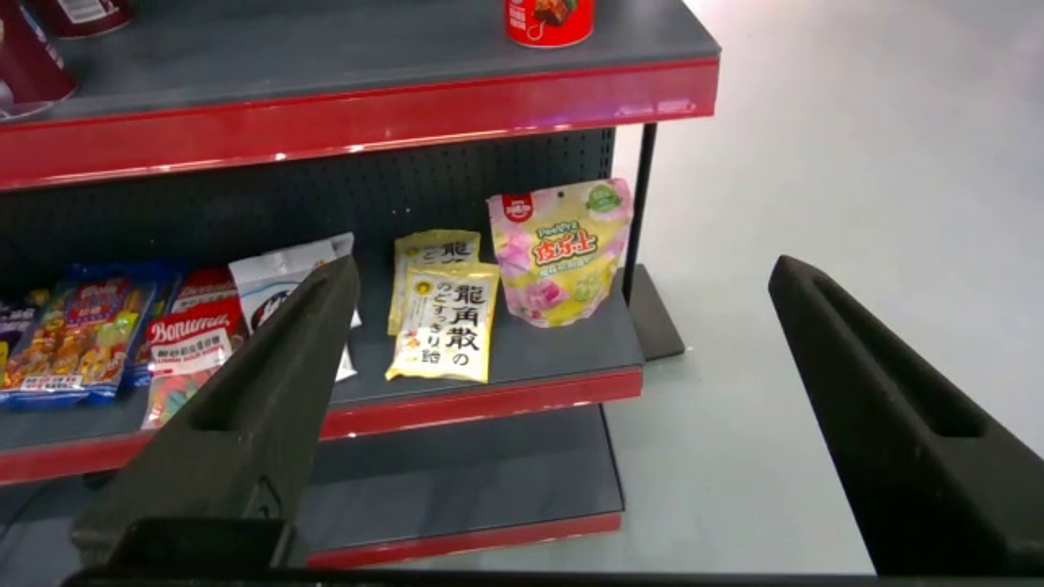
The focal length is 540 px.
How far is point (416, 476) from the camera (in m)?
1.033
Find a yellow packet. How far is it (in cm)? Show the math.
Position in the image: (444, 339)
Endpoints: (403, 317), (491, 327)
Size in the image = √((491 - 403)² + (327 - 317)²) = 89 px
Real size ≈ 12.1 cm
Distance from the camera = focal length · real size / size in the image = 540 · 12.1 / 89 = 73.4 cm
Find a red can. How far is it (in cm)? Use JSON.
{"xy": [563, 26], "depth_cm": 37.7}
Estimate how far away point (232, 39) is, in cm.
42.6
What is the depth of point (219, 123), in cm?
36.0
